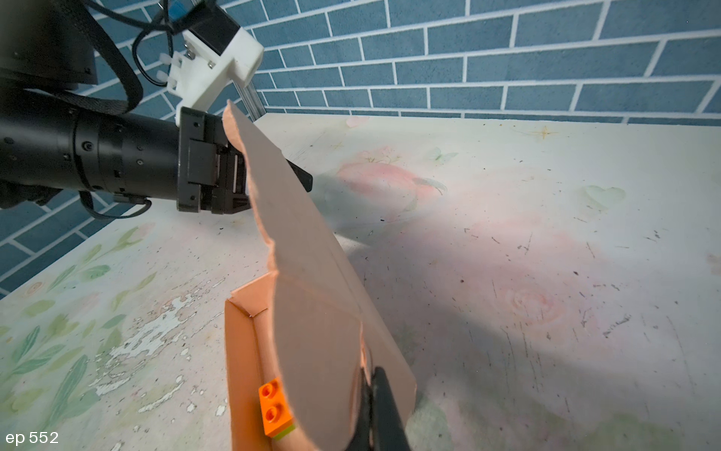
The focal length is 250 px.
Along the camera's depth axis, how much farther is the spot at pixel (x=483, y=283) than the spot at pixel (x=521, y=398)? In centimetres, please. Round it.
6 cm
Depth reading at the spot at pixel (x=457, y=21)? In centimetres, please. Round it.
37 cm
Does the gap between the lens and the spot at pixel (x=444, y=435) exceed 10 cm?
yep
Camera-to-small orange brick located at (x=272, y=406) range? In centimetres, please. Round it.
18 cm
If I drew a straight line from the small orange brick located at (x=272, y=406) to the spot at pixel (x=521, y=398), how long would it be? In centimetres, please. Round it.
17 cm
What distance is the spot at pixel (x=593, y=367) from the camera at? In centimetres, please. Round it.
18 cm
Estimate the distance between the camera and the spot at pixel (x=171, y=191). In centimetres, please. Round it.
19 cm
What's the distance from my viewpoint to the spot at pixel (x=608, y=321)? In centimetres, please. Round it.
19 cm
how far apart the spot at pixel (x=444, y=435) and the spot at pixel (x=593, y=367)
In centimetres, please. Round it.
11 cm
